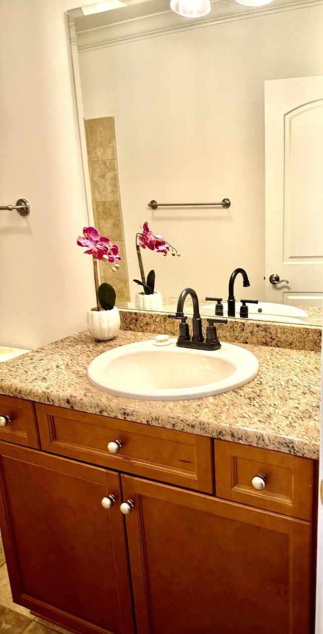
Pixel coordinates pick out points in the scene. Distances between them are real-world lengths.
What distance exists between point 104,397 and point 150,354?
1.04 feet

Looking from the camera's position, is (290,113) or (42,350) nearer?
(290,113)

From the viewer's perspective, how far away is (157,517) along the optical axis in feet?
3.81

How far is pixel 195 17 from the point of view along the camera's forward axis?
1.42m

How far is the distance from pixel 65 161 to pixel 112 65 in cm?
35

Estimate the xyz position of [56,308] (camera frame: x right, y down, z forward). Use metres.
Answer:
(-0.41, -0.03, 1.88)

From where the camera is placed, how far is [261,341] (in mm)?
1488

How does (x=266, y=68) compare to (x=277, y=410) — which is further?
(x=266, y=68)

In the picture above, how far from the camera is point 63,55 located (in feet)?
5.41

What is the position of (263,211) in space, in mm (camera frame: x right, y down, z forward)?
(301, -313, 1434)

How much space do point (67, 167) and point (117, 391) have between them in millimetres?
928

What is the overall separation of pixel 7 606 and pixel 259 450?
130 centimetres

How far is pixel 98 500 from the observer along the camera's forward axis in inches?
49.7

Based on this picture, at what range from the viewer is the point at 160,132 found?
155 cm

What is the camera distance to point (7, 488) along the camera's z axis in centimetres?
146

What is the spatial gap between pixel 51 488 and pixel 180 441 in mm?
489

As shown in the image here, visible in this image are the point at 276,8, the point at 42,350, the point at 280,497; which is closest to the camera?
the point at 280,497

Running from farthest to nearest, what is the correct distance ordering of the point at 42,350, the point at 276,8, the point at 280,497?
the point at 42,350 → the point at 276,8 → the point at 280,497

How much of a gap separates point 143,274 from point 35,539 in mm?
911

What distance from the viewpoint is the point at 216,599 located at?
1.14 metres

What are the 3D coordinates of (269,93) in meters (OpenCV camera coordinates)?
(0.30, -0.63, 1.36)

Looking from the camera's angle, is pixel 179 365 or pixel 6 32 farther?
pixel 6 32

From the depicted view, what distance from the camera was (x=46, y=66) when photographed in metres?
1.66
